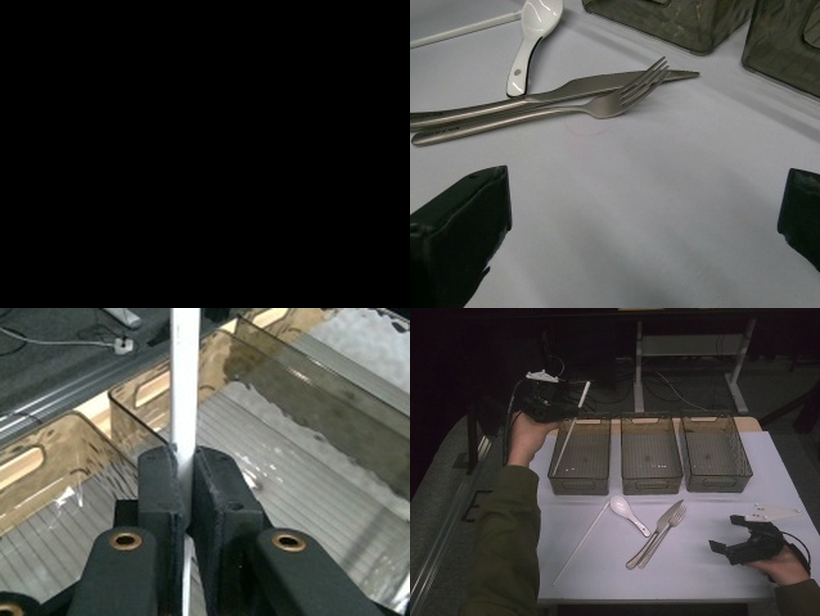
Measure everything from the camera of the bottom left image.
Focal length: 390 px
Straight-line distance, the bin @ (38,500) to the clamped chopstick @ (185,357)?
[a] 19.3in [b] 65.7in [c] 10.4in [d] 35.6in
c
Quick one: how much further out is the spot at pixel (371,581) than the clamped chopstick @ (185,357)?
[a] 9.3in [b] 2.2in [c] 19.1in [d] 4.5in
a
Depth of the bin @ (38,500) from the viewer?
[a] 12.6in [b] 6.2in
a
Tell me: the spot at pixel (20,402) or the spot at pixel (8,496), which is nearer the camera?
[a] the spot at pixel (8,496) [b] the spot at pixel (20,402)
a
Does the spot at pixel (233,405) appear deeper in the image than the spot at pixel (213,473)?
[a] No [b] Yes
b
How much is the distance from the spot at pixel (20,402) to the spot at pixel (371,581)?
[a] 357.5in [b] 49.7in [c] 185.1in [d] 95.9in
b
